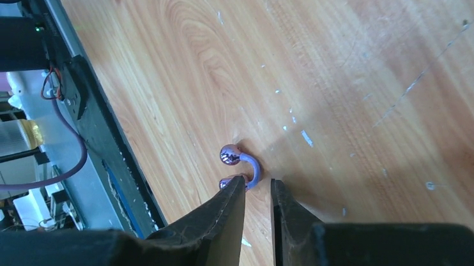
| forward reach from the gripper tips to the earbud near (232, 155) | 21 millimeters |
